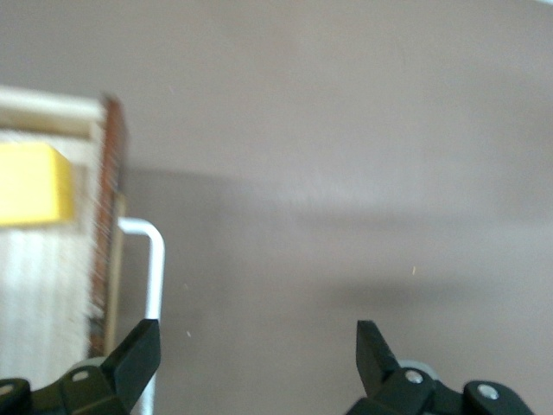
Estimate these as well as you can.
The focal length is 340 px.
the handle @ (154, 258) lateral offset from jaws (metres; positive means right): -0.13
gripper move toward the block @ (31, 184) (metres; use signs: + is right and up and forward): -0.19, +0.07, +0.11
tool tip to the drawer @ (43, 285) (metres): 0.24
